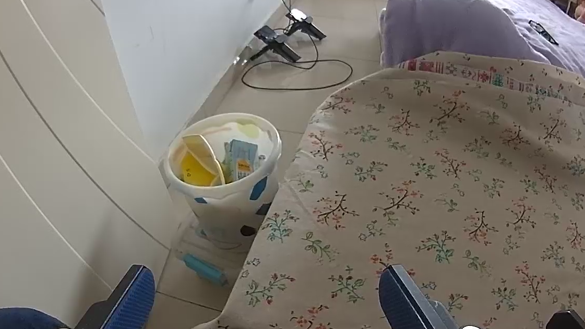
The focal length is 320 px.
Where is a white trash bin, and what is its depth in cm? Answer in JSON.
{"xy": [230, 212], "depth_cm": 49.9}
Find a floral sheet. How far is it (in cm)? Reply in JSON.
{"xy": [465, 170], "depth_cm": 43.4}
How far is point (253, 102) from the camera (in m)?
1.165
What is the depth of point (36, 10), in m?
0.272
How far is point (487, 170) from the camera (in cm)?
43.2
